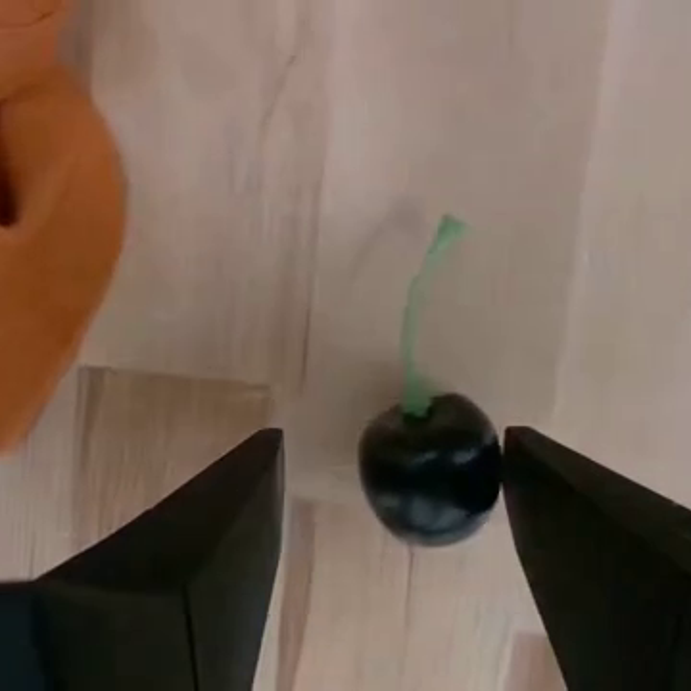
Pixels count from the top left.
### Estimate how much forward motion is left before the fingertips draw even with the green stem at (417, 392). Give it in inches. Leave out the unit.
0.4

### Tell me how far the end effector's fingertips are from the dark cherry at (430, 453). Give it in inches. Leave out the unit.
0.3

